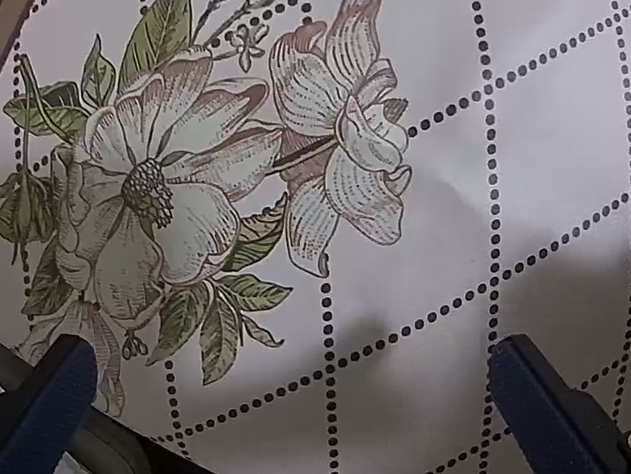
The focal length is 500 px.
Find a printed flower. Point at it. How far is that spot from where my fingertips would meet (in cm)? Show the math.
Where the fingertips would meet: at (288, 322), depth: about 13.1 cm
Printed flower: at (333, 82), depth: about 15.2 cm
Ahead = object depth - fingertip depth = 15.2 - 13.1 = 2.1 cm
Right of the fingertips: about 1.4 cm
Down from the fingertips: about -7.0 cm
Straight-line distance = sqrt(ahead^2 + right^2 + down^2) = sqrt(2.1^2 + 1.4^2 + (-7.0)^2) = 7.4 cm
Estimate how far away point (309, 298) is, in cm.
15.7
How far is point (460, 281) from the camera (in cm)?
15.2
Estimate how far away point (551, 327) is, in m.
0.149
